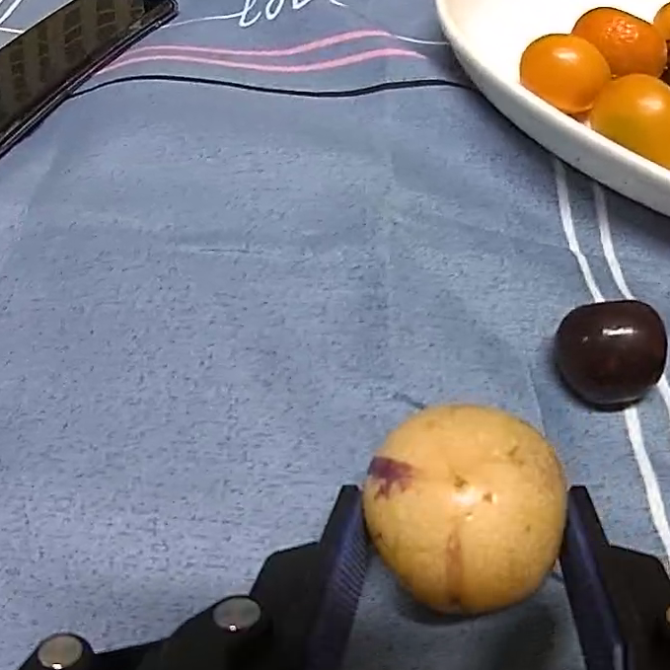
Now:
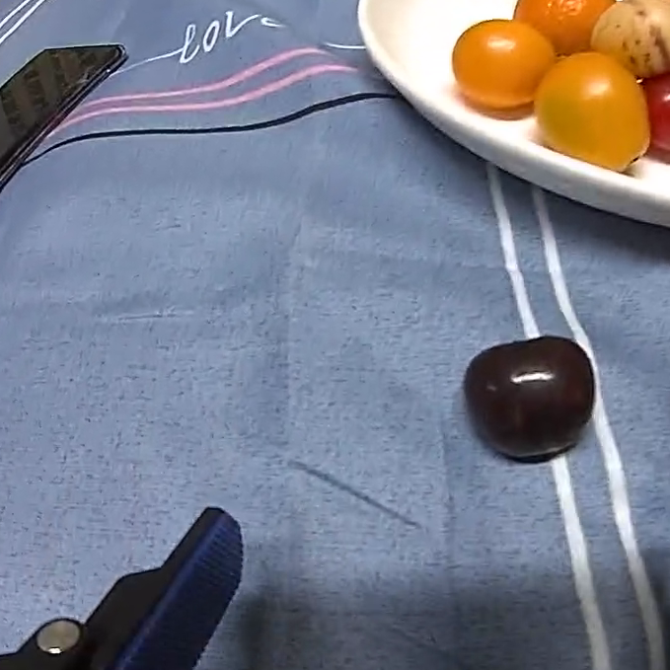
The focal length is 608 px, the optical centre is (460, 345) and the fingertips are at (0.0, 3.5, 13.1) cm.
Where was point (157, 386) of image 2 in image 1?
[249, 315]
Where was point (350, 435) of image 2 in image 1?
[451, 374]
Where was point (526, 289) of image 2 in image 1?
[590, 269]
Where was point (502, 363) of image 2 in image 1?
[596, 318]
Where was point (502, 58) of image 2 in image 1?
[569, 68]
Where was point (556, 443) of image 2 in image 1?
[631, 394]
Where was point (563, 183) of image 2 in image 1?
[623, 181]
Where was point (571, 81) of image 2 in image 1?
[628, 97]
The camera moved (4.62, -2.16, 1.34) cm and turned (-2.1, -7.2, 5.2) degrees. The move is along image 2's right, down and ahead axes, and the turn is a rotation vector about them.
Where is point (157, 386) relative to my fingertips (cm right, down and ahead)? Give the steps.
Match in image 1: (249, 315)
Lens distortion: too large to triangulate
Depth: about 15.6 cm
Right of the camera: about -8.5 cm
Down from the camera: about 1.1 cm
Offset = (right, down, depth) - fingertips = (-8.5, 1.1, 15.6) - (0.0, 3.5, 13.1) = (-8.5, -2.4, 2.5) cm
Between the fingers? no
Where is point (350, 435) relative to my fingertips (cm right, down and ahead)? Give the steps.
Match in image 1: (451, 374)
Lens distortion: small
With the camera's turn undone = (451, 374) rotated by (2.1, 7.2, -5.2) degrees = (529, 349)
Parallax in x = 529 - 350 = 179 px
Pixels from centre = 529 - 460 = 69 px
Depth = (focal length * move right - pixels from centre * move ahead) / parallax = (608 * 4.62 - 69 * 1.34) / 179 = (2808.96 - 92.46) / 179 = 2716.5 / 179 = 15.2 cm
Right of the camera = (x - centre x) * depth / focal length = (350 - 460) * 15.2 / 608 = -2.8 cm
Down from the camera = (y - centre y) * depth / focal length = (435 - 345) * 15.2 / 608 = 2.2 cm
Offset = (right, down, depth) - fingertips = (-2.8, 2.2, 15.2) - (0.0, 3.5, 13.1) = (-2.8, -1.3, 2.1) cm
Between the fingers? no
